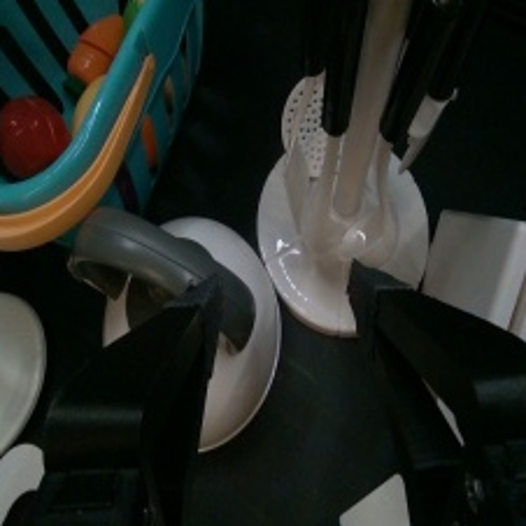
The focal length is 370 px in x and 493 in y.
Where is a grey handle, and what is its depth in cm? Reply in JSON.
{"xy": [110, 245], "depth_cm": 17.1}
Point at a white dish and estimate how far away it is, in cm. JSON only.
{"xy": [8, 347], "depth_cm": 27.9}
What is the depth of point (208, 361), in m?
0.127
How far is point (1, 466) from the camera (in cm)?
22.6
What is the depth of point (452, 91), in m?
0.175
